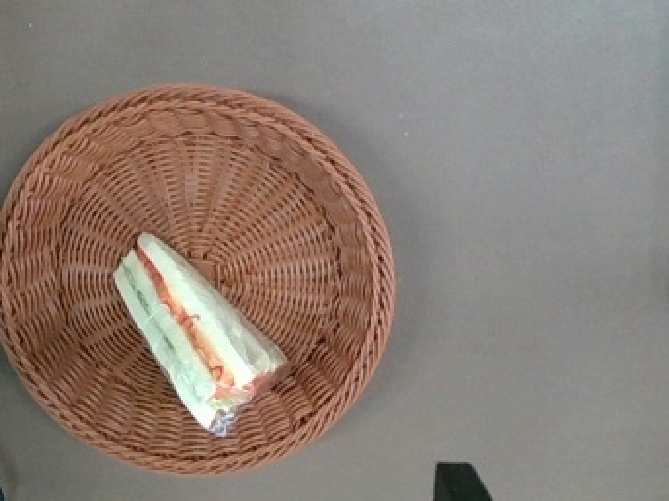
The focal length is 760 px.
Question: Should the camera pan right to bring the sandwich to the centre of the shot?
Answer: no

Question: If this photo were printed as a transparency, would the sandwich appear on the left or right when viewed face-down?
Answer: right

